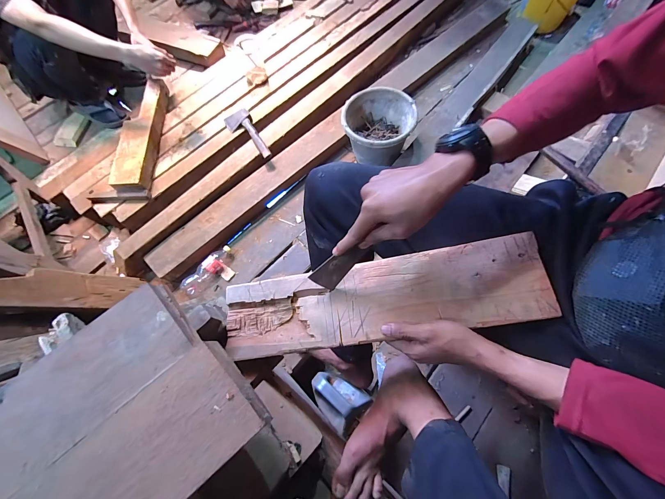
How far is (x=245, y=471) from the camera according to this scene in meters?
0.367

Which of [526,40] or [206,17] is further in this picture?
[206,17]

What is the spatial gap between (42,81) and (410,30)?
1.596 meters

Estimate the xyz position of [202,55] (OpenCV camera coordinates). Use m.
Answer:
(-0.639, -0.953, 1.405)

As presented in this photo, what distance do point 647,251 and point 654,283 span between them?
39 millimetres

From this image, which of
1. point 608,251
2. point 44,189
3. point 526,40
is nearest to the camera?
point 608,251

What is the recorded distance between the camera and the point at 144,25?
1412mm

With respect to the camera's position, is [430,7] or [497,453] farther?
[430,7]

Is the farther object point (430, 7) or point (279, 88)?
point (430, 7)

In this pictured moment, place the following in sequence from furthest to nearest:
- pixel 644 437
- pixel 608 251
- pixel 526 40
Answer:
1. pixel 526 40
2. pixel 608 251
3. pixel 644 437

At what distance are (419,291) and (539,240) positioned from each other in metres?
0.187

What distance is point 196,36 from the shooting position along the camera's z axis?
1401mm

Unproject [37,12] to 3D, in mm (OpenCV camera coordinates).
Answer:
(-881, -709, 856)

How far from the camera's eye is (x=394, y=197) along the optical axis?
32.0 cm

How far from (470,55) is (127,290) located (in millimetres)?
1834

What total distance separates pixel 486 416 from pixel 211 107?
1.558 metres

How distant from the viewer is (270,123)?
1.186 metres

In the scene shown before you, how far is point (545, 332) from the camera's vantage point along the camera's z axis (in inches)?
14.80

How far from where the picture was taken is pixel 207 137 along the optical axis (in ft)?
3.778

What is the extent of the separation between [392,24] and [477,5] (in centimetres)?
55.0

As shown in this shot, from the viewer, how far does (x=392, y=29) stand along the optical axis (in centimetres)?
137.1

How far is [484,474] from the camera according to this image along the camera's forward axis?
0.323 meters

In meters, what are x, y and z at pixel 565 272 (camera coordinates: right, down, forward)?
(0.312, 0.031, 0.381)
